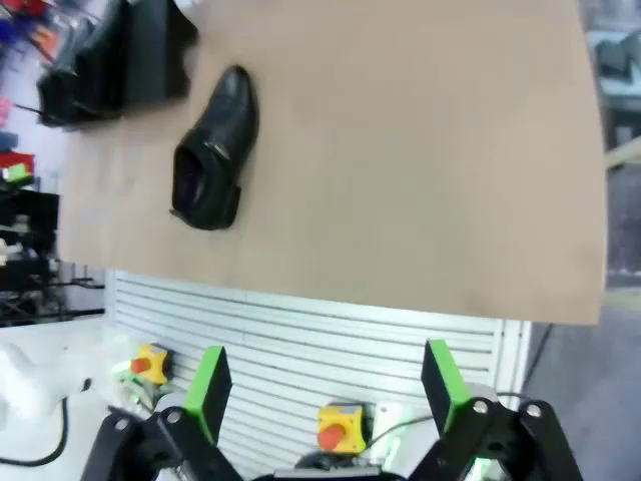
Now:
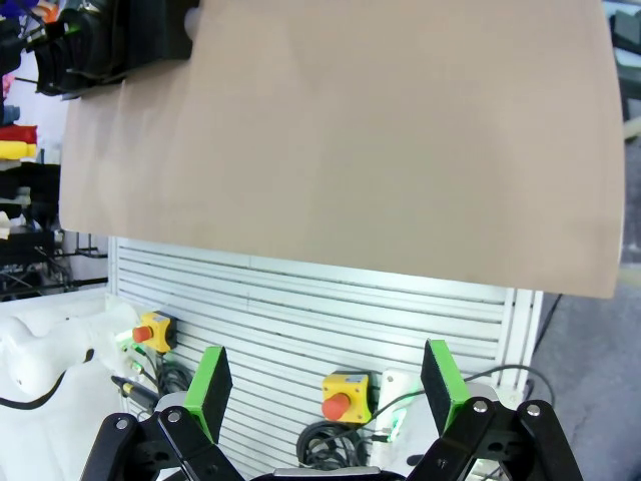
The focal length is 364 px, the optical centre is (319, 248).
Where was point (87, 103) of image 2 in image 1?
[86, 136]
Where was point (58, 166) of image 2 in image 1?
[56, 196]
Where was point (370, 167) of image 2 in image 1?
[362, 206]
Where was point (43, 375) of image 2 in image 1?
[41, 403]
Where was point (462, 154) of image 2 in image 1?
[450, 192]
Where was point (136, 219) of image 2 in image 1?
[135, 253]
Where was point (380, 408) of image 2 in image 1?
[374, 437]
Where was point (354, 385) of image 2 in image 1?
[348, 416]
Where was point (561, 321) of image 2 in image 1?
[555, 348]
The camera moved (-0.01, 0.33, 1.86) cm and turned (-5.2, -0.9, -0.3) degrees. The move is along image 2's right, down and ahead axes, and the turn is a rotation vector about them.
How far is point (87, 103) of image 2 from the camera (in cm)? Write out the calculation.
Same point in image 1: (86, 136)
Lens distortion: too large to triangulate
Depth by eye ≈ 74.8 cm
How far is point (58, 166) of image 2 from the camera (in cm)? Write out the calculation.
Same point in image 1: (56, 196)
Lens distortion: too large to triangulate
Depth by eye ≈ 177.3 cm
